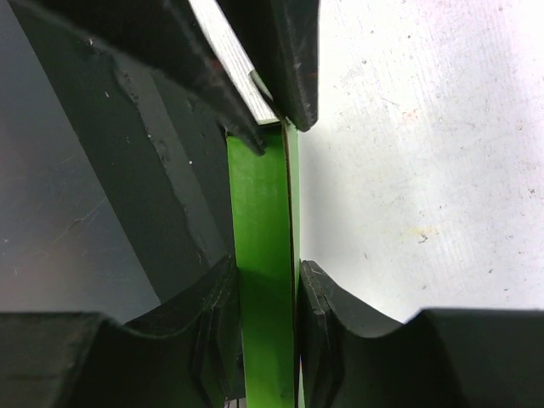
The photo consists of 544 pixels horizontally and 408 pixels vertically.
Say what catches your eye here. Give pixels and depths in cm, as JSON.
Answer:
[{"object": "paper box", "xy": [265, 255], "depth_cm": 12.0}]

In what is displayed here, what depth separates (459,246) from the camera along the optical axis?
0.273 m

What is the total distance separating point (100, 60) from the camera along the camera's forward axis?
28.2 centimetres

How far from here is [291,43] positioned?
0.063 m

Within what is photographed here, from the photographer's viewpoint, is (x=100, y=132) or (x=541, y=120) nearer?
(x=541, y=120)

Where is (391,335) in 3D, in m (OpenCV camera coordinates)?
(0.016, 0.018, 0.045)

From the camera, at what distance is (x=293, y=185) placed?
0.388 ft

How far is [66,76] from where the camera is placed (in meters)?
0.292

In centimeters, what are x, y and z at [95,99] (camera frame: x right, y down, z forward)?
(-15.4, -9.1, 29.3)

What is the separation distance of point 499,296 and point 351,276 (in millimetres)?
123

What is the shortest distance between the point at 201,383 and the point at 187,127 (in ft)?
0.798

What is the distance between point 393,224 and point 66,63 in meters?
0.313

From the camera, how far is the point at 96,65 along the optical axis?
28.4 cm

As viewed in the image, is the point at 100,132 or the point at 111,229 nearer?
the point at 100,132

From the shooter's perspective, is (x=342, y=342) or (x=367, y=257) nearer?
(x=342, y=342)

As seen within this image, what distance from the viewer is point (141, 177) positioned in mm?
307

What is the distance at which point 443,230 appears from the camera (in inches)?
10.69

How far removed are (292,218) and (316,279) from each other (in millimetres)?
22
